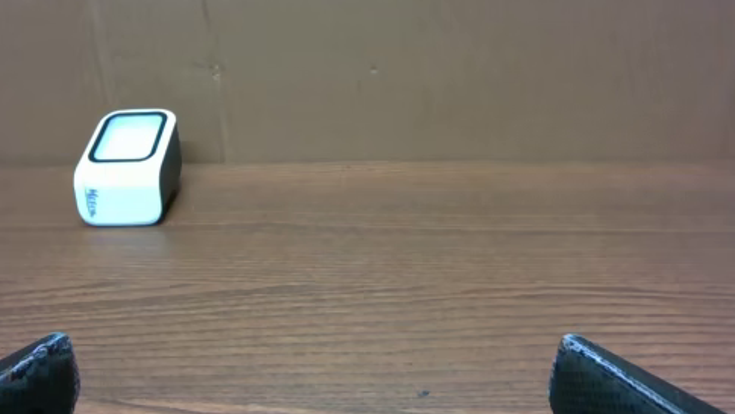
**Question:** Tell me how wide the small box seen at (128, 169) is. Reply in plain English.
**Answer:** The width across the small box seen at (128, 169) works out to 110 millimeters.

